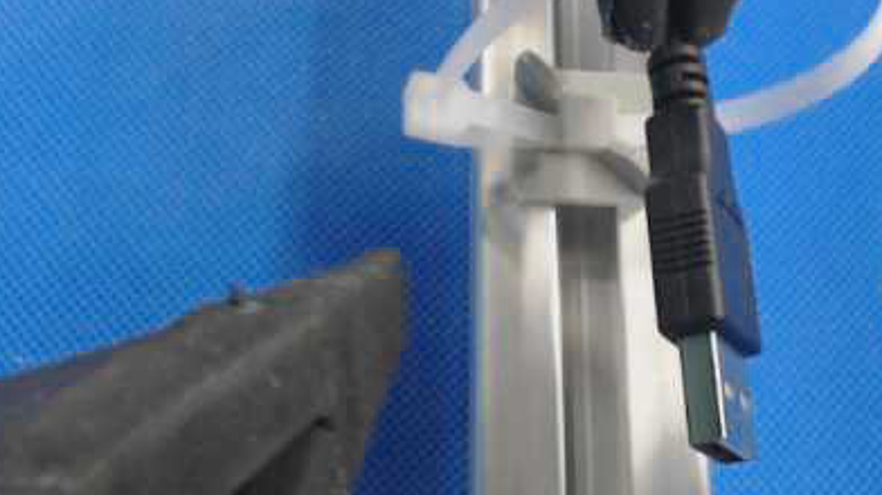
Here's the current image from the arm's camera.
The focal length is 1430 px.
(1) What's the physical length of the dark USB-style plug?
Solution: 1.8 inches.
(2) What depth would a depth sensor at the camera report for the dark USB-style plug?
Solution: 5.7 inches.
